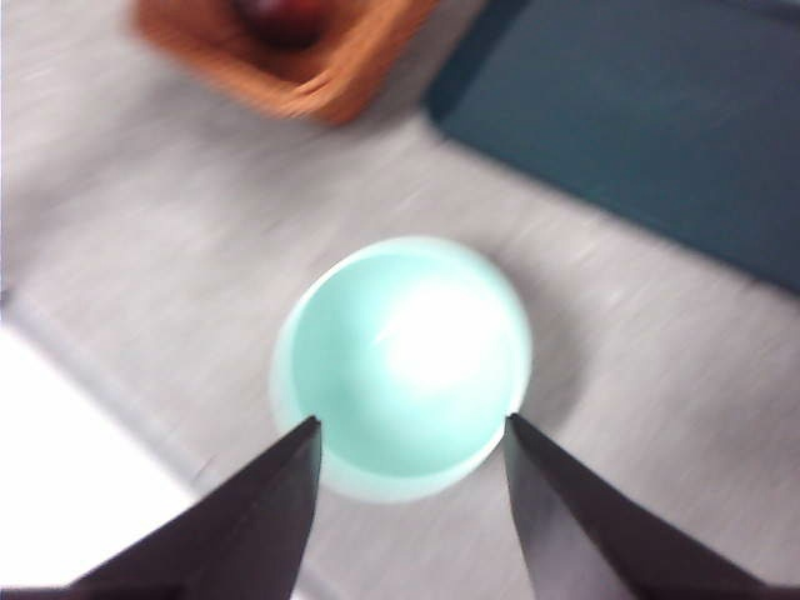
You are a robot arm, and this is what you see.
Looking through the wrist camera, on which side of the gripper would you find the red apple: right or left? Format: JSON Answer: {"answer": "left"}
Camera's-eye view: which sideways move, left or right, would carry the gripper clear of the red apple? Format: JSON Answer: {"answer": "right"}
